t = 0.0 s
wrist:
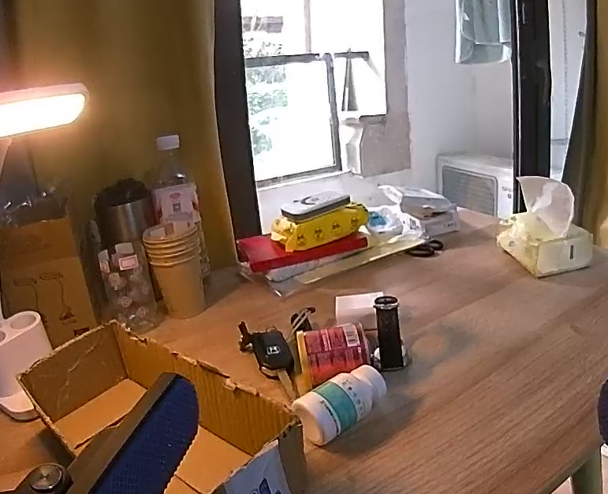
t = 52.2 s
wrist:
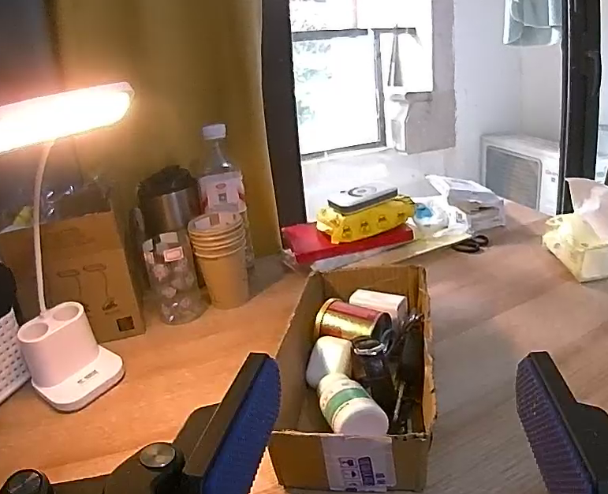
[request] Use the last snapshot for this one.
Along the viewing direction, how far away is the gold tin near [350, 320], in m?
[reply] 0.469 metres
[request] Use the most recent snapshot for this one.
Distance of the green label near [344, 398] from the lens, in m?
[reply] 0.375 metres
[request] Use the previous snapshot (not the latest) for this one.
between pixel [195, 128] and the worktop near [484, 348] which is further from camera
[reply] pixel [195, 128]
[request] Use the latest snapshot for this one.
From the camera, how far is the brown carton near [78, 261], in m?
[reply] 0.547 metres
